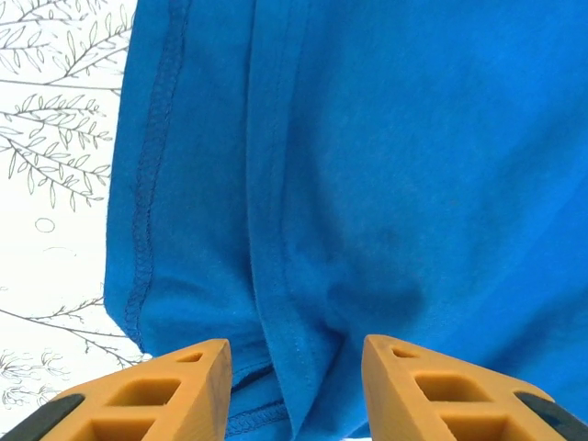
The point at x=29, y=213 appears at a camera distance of 12.9 cm.
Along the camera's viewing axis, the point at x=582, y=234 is 14.8 cm out.
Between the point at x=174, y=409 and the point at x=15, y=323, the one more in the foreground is the point at x=174, y=409.
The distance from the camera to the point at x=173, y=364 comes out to 7.6 cm.
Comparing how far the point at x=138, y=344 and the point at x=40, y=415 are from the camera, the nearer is the point at x=40, y=415.
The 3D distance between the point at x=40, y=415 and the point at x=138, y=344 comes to 8.0 cm.
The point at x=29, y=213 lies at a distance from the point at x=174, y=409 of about 10.6 cm.
